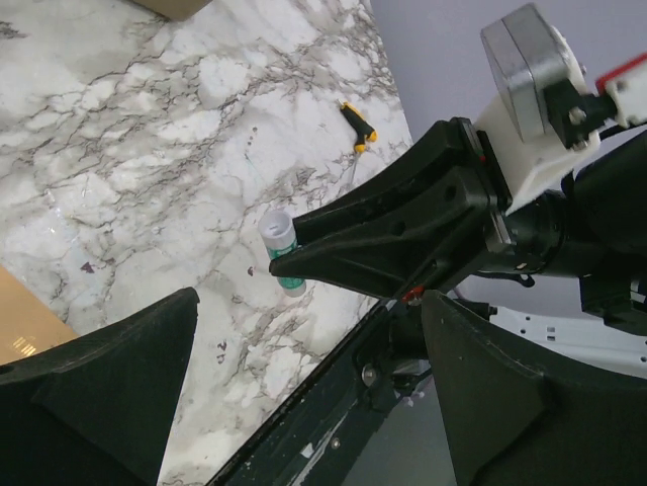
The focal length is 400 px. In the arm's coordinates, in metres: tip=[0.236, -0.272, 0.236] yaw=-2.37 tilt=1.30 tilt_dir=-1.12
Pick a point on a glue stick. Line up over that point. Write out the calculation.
Glue stick: at (277, 232)
Going straight down, the gripper lands at: (94, 328)
Offset right in the image: about 0.033 m
Offset up in the image: about 0.047 m
Image right, in the arm's axes = (cos(yaw), sin(yaw)) = (cos(-2.37), sin(-2.37)) = (-0.717, -0.697)
Image up, in the arm's axes = (-sin(yaw), cos(yaw)) = (0.697, -0.717)
Move = offset right * image right + offset up * image up = 0.033 * (-0.717, -0.697) + 0.047 * (0.697, -0.717) = (0.009, -0.057) m
New position = tip + move = (0.236, -0.272) + (0.009, -0.057) = (0.245, -0.329) m
Distance to move = sqrt(0.009^2 + (-0.057)^2) = 0.058 m
Lined up before the move (within 0.02 m)? 0.058 >= 0.02, so no
